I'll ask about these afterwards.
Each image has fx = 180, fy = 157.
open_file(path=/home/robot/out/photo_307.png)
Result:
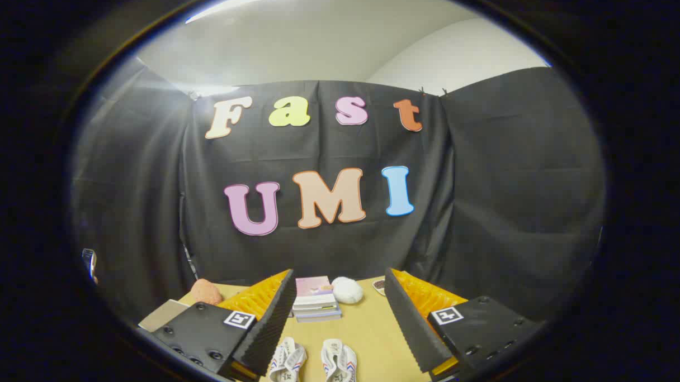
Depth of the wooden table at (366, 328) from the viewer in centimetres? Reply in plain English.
About 43.7 cm.
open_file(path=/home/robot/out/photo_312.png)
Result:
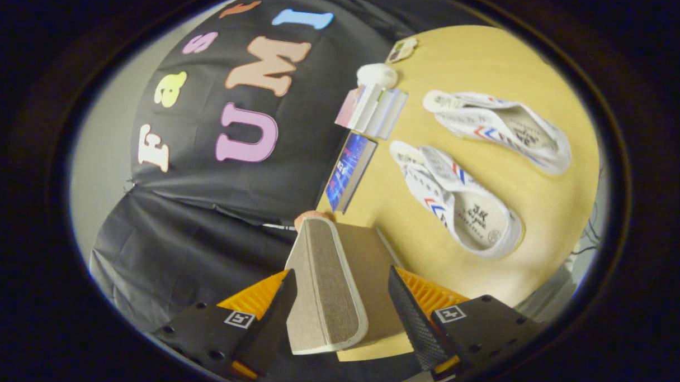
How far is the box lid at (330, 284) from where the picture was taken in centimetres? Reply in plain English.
Looks like 20.6 cm.
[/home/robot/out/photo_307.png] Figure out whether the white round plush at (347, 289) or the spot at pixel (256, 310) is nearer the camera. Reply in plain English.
Going with the spot at pixel (256, 310).
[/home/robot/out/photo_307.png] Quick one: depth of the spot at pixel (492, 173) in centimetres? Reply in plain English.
Maybe 75.2 cm.
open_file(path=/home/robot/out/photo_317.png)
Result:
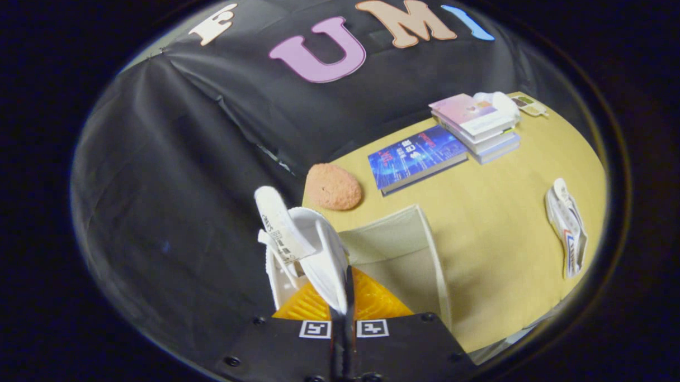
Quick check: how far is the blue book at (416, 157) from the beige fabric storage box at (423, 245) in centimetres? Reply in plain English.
Just about 27.6 cm.
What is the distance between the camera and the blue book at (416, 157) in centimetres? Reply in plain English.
The depth is 46.0 cm.
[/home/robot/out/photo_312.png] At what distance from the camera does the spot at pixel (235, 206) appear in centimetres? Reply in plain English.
Its depth is about 92.5 cm.
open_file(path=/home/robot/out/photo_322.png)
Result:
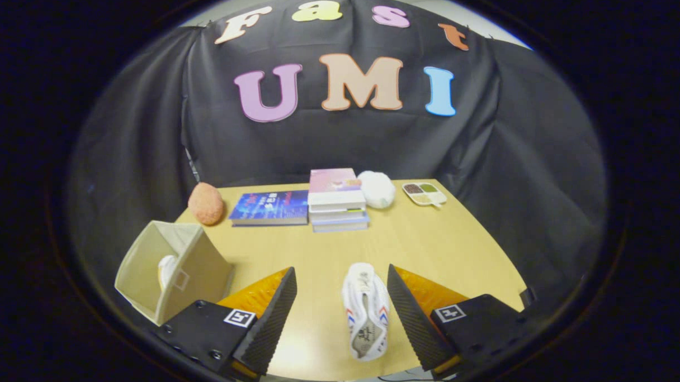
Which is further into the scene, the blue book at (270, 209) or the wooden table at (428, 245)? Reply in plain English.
Probably the blue book.
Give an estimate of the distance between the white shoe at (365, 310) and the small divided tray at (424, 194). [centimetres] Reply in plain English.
I get 58.4 cm.
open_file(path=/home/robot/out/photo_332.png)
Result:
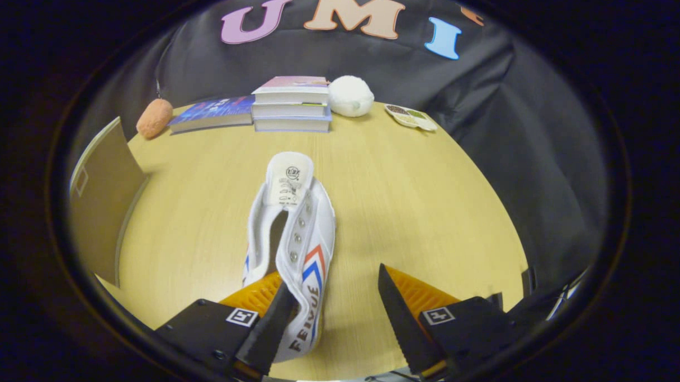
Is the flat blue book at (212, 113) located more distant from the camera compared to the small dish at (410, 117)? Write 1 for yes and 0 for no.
0
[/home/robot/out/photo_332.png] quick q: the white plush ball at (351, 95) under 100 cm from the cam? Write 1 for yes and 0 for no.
1
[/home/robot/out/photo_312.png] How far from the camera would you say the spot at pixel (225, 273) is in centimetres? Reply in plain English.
The spot at pixel (225, 273) sits about 62.9 cm away.
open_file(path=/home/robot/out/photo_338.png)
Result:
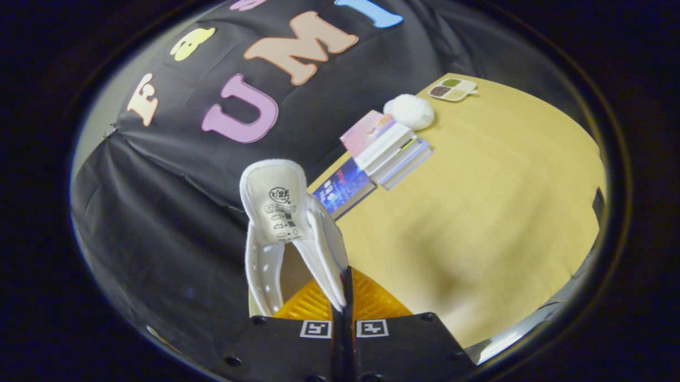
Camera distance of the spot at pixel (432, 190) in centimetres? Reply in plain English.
Around 37.3 cm.
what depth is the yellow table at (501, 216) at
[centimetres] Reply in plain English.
Its depth is about 23.1 cm.
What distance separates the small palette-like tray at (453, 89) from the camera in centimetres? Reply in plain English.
Looks like 46.3 cm.
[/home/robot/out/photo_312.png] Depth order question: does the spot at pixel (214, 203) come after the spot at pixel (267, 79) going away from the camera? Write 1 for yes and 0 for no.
1
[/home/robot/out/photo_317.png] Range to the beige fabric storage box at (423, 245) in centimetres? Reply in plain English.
Roughly 30.2 cm from the viewpoint.
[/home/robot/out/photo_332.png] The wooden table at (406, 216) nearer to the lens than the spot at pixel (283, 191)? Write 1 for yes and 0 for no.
0
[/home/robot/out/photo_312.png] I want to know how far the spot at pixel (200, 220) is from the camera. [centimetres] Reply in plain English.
About 77.1 cm.
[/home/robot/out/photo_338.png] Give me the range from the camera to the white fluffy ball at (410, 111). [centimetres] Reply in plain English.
Estimated at 42.3 cm.
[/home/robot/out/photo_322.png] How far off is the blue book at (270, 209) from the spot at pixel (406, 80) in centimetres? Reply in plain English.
Straight line: 84.3 cm.
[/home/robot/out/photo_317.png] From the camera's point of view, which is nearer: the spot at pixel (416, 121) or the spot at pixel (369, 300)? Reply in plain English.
The spot at pixel (369, 300) is nearer the lens.
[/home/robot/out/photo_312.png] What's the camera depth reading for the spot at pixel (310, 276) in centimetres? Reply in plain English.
The depth is 21.6 cm.
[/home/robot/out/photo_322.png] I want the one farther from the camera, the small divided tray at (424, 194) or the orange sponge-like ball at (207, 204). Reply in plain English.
I think the small divided tray.
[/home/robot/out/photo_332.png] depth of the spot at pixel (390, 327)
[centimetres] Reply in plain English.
Looks like 13.9 cm.
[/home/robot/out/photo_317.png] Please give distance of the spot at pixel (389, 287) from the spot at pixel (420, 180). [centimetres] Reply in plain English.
roughly 30.3 cm
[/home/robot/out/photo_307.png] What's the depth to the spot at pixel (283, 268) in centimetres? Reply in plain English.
Maybe 88.4 cm.
